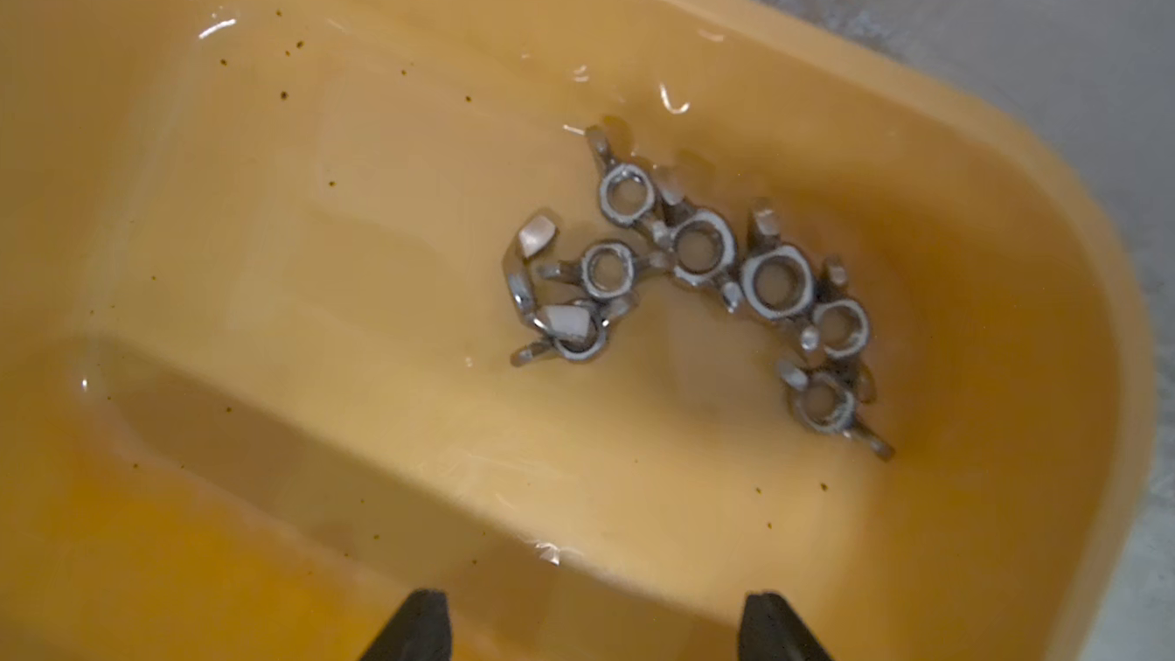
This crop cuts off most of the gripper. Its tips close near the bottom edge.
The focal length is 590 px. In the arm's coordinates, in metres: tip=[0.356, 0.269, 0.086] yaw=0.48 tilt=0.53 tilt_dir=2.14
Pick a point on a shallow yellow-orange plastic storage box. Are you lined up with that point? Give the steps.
Shallow yellow-orange plastic storage box: pixel (205, 80)
Spot straight below the gripper: (611, 508)
Gap right in the picture ~ -0.118 m
Gap up in the picture ~ 0.113 m
Picture right, in the arm's axes = (cos(yaw), sin(yaw)) = (cos(0.48), sin(0.48)) = (0.887, 0.462)
Picture up, in the arm's axes = (-sin(yaw), cos(yaw)) = (-0.462, 0.887)
Move = gap right * picture right + gap up * picture up = -0.118 * (0.887, 0.462) + 0.113 * (-0.462, 0.887) = (-0.157, 0.046) m
Target = tip + move = (0.356, 0.269) + (-0.157, 0.046) = (0.199, 0.315) m
Length of the move = sqrt((-0.157)**2 + 0.046**2) = 0.164 m
Lined up (within 0.02 m)? 0.164 >= 0.02, so no
